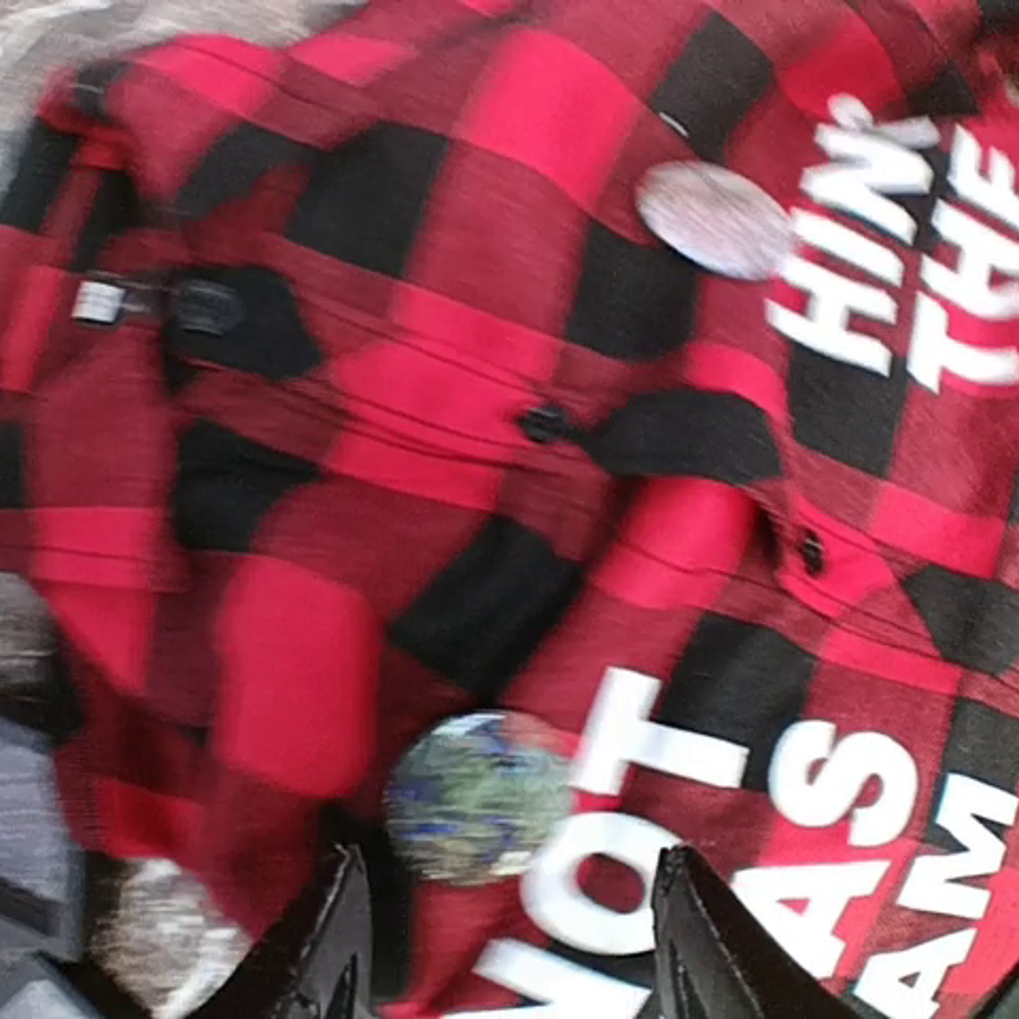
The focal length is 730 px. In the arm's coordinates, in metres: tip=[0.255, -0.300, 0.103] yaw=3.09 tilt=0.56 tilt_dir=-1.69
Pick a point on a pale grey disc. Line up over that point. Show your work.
Pale grey disc: pixel (699, 206)
Where the gripper would land: (482, 791)
Error right in the picture ≈ 0.062 m
Error up in the picture ≈ 0.144 m
Picture right, in the arm's axes = (cos(yaw), sin(yaw)) = (cos(3.09), sin(3.09)) = (-0.999, 0.052)
Picture up, in the arm's axes = (-sin(yaw), cos(yaw)) = (-0.052, -0.999)
Move = error right * picture right + error up * picture up = 0.062 * (-0.999, 0.052) + 0.144 * (-0.052, -0.999) = (-0.069, -0.141) m
Target = tip + move = (0.255, -0.300) + (-0.069, -0.141) = (0.186, -0.441) m
Distance to move = sqrt((-0.069)^2 + (-0.141)^2) = 0.157 m
Lined up to begin with (within 0.02 m)? 0.157 >= 0.02, so no
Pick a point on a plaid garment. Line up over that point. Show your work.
Plaid garment: pixel (784, 536)
Where the gripper would land: (482, 791)
Error right in the picture ≈ 0.066 m
Error up in the picture ≈ 0.053 m
Picture right, in the arm's axes = (cos(yaw), sin(yaw)) = (cos(3.09), sin(3.09)) = (-0.999, 0.052)
Picture up, in the arm's axes = (-sin(yaw), cos(yaw)) = (-0.052, -0.999)
Move = error right * picture right + error up * picture up = 0.066 * (-0.999, 0.052) + 0.053 * (-0.052, -0.999) = (-0.069, -0.050) m
Target = tip + move = (0.255, -0.300) + (-0.069, -0.050) = (0.186, -0.350) m
Distance to move = sqrt((-0.069)^2 + (-0.050)^2) = 0.085 m
Lined up to begin with (within 0.02 m)? 0.085 >= 0.02, so no
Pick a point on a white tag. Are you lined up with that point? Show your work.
White tag: pixel (100, 298)
Where the gripper would land: (482, 791)
Error right in the picture ≈ -0.108 m
Error up in the picture ≈ 0.128 m
Picture right, in the arm's axes = (cos(yaw), sin(yaw)) = (cos(3.09), sin(3.09)) = (-0.999, 0.052)
Picture up, in the arm's axes = (-sin(yaw), cos(yaw)) = (-0.052, -0.999)
Move = error right * picture right + error up * picture up = -0.108 * (-0.999, 0.052) + 0.128 * (-0.052, -0.999) = (0.101, -0.133) m
Target = tip + move = (0.255, -0.300) + (0.101, -0.133) = (0.356, -0.433) m
Distance to move = sqrt(0.101^2 + (-0.133)^2) = 0.167 m
Lined up (within 0.02 m)? 0.167 >= 0.02, so no
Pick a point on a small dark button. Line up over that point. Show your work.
Small dark button: pixel (209, 308)
Where the gripper would land: (482, 791)
Error right in the picture ≈ -0.060 m
Error up in the picture ≈ 0.106 m
Picture right, in the arm's axes = (cos(yaw), sin(yaw)) = (cos(3.09), sin(3.09)) = (-0.999, 0.052)
Picture up, in the arm's axes = (-sin(yaw), cos(yaw)) = (-0.052, -0.999)
Move = error right * picture right + error up * picture up = -0.060 * (-0.999, 0.052) + 0.106 * (-0.052, -0.999) = (0.054, -0.109) m
Target = tip + move = (0.255, -0.300) + (0.054, -0.109) = (0.309, -0.409) m
Distance to move = sqrt(0.054^2 + (-0.109)^2) = 0.122 m
Lined up to begin with (within 0.02 m)? 0.122 >= 0.02, so no
